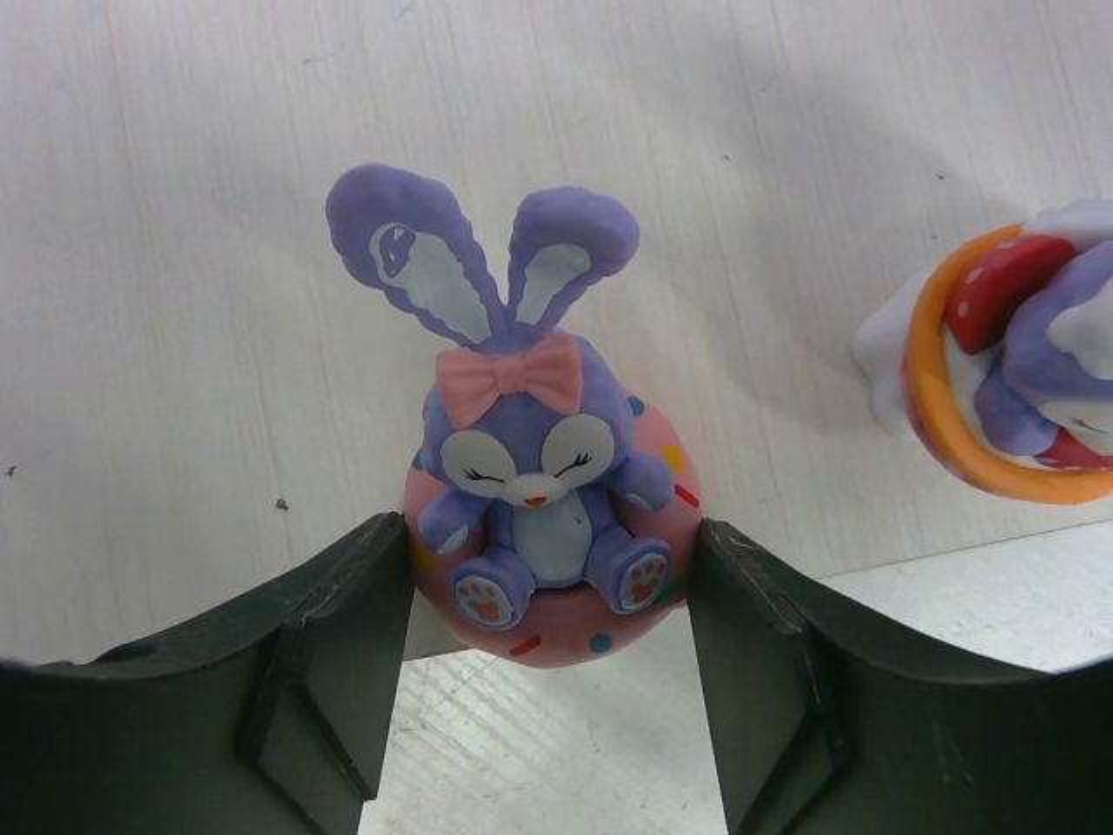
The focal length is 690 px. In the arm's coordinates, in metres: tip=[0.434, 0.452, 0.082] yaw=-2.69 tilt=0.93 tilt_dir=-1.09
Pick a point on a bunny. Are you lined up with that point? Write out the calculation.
Bunny: pixel (527, 416)
Where the gripper would land if it went straight down: (539, 501)
Gap right in the picture ≈ 0.000 m
Gap up in the picture ≈ 0.017 m
Picture right, in the arm's axes = (cos(yaw), sin(yaw)) = (cos(-2.69), sin(-2.69)) = (-0.900, -0.436)
Picture up, in the arm's axes = (-sin(yaw), cos(yaw)) = (0.436, -0.900)
Move = gap right × picture right + gap up × picture up = 0.000 × (-0.900, -0.436) + 0.017 × (0.436, -0.900) = (0.007, -0.015) m
New position = tip + move = (0.434, 0.452) + (0.007, -0.015) = (0.441, 0.437) m
Length of the move = √(0.007² + (-0.015)²) = 0.017 m
Lined up (within 0.02 m)? 0.017 < 0.02, so yes
